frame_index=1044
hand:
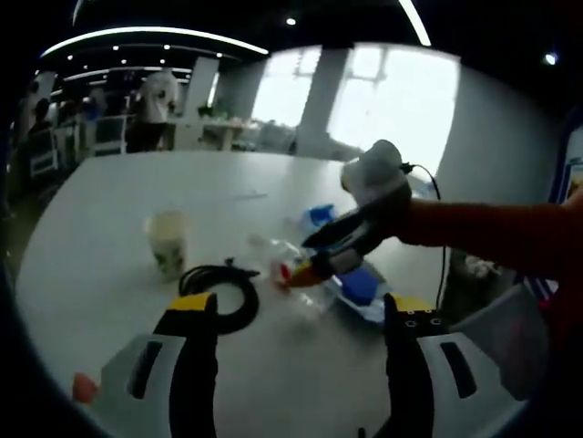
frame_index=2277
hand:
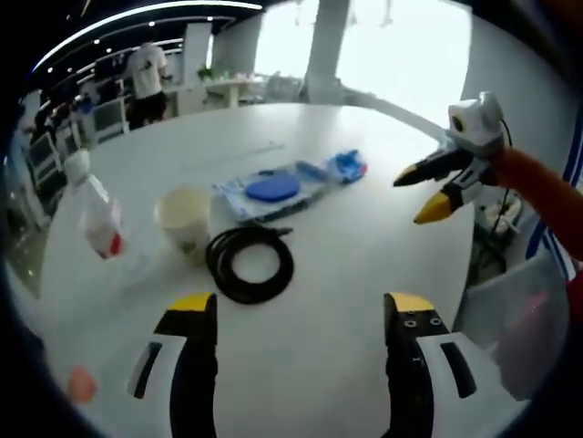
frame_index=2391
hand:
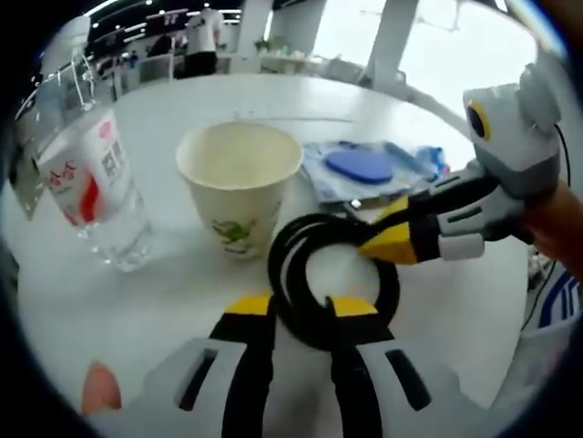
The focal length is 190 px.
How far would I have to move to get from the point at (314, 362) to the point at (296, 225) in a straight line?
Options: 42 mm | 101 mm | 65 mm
101 mm
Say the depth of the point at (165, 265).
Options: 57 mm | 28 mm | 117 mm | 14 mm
117 mm
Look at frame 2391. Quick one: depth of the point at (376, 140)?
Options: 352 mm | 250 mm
352 mm
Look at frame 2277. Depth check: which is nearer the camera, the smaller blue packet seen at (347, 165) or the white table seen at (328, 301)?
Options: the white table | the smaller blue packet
the white table
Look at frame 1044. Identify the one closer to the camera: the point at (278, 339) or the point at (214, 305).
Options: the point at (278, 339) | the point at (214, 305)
the point at (214, 305)
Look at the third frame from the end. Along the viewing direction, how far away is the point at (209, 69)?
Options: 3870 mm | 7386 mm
3870 mm
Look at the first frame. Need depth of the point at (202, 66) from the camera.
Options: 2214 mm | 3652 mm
3652 mm
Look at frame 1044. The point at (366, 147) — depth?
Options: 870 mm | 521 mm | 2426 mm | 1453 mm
2426 mm
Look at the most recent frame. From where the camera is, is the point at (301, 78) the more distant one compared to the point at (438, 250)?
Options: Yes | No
Yes
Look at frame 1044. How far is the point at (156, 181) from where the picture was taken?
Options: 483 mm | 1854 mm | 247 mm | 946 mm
483 mm
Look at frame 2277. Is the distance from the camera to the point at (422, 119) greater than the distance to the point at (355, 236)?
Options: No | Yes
Yes
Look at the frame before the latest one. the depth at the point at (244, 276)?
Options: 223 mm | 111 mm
223 mm
